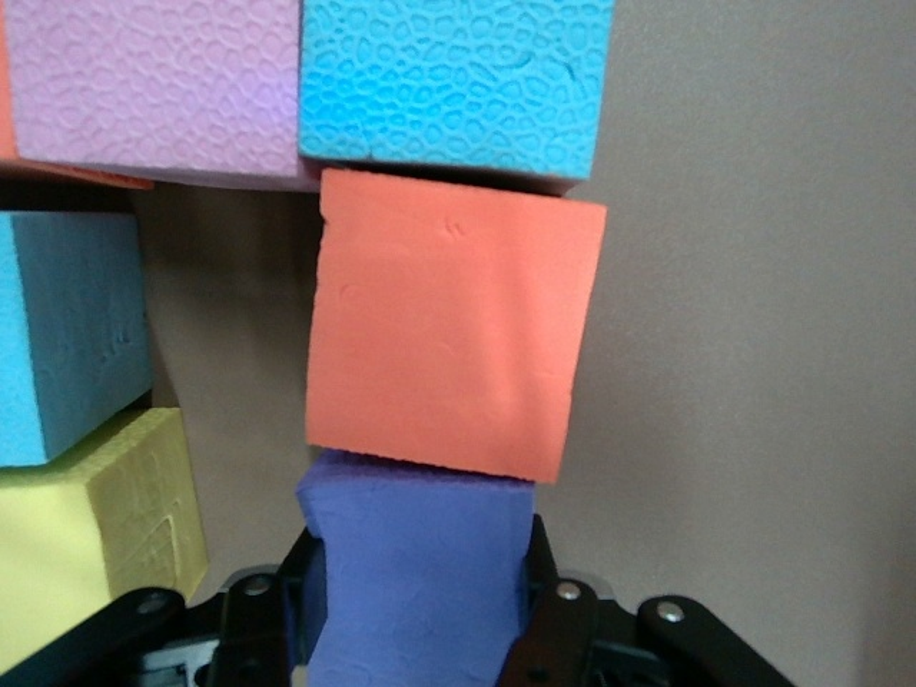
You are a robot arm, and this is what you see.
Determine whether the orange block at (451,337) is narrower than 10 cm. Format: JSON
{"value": true}
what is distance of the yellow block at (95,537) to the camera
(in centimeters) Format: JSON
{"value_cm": 13.6}
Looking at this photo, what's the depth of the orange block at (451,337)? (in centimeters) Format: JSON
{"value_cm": 11.7}
